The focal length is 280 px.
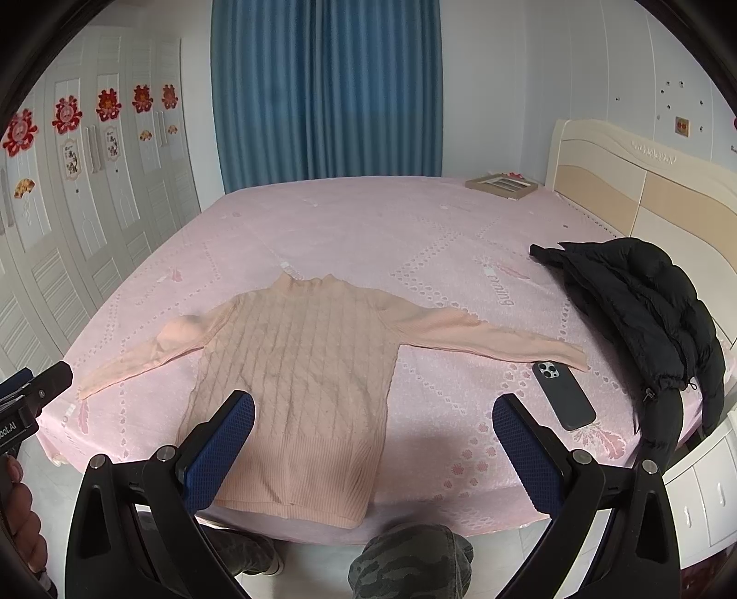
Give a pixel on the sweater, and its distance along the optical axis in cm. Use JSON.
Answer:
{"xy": [299, 369], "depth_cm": 46.1}

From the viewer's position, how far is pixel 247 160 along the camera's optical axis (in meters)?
2.021

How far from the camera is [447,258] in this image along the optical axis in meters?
0.780

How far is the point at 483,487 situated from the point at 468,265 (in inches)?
23.05

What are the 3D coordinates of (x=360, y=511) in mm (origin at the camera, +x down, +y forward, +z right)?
(234, 280, -15)

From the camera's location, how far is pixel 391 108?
182.7 centimetres

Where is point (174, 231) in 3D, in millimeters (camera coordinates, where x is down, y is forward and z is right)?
(-719, 1936, -1718)

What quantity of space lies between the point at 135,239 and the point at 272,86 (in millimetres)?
1592

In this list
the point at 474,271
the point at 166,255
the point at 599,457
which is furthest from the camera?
the point at 166,255

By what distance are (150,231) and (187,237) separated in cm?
109.2

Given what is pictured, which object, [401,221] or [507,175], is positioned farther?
[507,175]

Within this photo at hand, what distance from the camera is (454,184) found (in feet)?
4.890

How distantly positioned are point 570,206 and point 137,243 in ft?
9.655

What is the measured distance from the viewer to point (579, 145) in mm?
1169

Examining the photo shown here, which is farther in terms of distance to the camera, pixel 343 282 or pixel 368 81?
pixel 368 81

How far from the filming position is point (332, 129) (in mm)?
1906

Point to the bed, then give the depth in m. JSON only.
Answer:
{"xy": [368, 221], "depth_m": 1.005}

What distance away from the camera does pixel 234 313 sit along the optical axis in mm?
589

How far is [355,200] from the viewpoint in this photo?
1.225m
